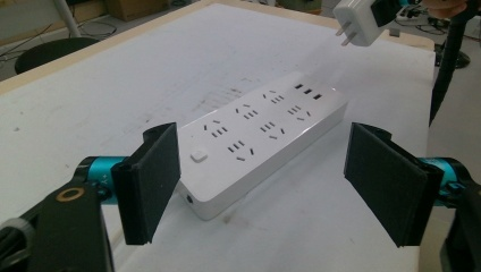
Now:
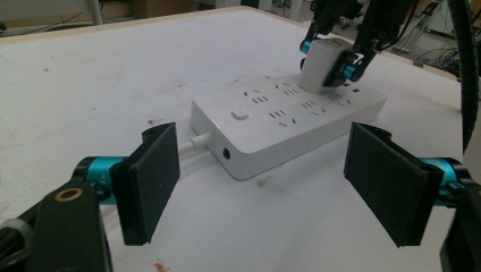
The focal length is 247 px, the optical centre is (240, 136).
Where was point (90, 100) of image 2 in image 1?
[62, 156]
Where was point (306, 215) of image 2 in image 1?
[269, 246]
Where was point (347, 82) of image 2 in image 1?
[309, 88]
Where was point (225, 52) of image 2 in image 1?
[191, 68]
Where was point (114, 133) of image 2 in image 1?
hidden
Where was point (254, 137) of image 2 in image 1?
[213, 180]
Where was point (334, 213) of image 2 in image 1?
[295, 239]
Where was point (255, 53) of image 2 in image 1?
[222, 62]
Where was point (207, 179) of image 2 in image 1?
[176, 225]
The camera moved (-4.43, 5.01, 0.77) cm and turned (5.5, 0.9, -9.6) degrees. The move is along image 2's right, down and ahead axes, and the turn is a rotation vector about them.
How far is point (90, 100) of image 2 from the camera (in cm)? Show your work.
Same point in image 1: (62, 156)
Lens distortion: small
Without the rotation = (62, 156) rotated by (-5.5, -0.9, 9.6) degrees = (52, 149)
Shift in y = 149 - 100 = 49 px
Pixels from centre = 149 - 136 = 13 px
Depth = (focal length × move down - pixels from centre × move ahead) / shift = (247 × 5.01 - 13 × 0.77) / 49 = (1237.47 - 10.01) / 49 = 1227.46 / 49 = 25.1 cm
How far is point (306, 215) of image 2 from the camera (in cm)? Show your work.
Same point in image 1: (269, 246)
Lens distortion: small
Without the rotation = (269, 246) rotated by (-5.5, -0.9, 9.6) degrees = (245, 279)
Shift in y = 279 - 215 = 64 px
Pixels from centre = 279 - 136 = 143 px
Depth = (focal length × move down - pixels from centre × move ahead) / shift = (247 × 5.01 - 143 × 0.77) / 64 = (1237.47 - 110.11) / 64 = 1127.36 / 64 = 17.6 cm
